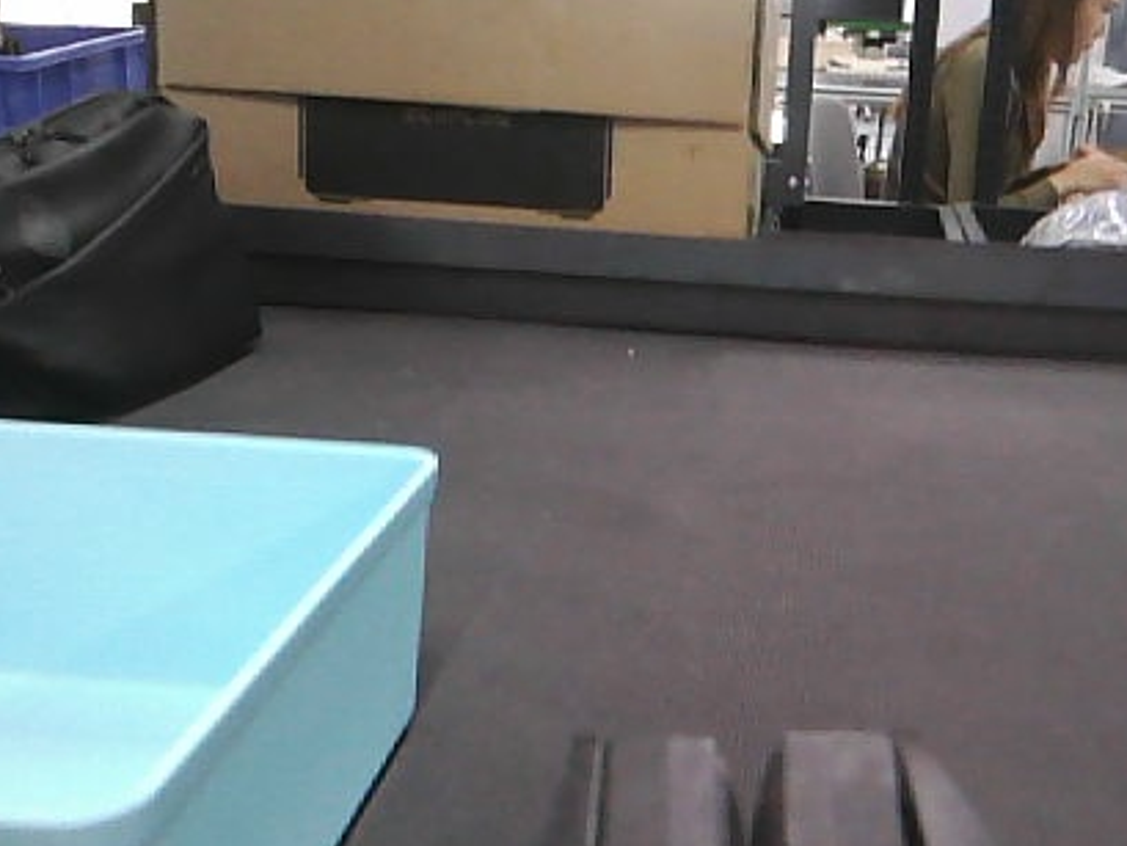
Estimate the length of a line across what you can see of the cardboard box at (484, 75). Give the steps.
Actual size ≈ 48.7 cm
Opposite edges: (158, 55), (771, 94)
Apparent size = √((771 - 158)² + (94 - 55)²) = 614 px
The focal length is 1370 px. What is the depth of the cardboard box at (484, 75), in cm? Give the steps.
Distance = focal length · actual size / apparent size = 1370 · 48.7 / 614 = 108.7 cm
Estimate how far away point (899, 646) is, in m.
0.588
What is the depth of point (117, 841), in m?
0.272
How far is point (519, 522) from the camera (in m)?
0.707
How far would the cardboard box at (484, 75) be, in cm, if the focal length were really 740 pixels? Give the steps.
Distance = focal length · actual size / apparent size = 740 · 48.7 / 614 = 58.7 cm
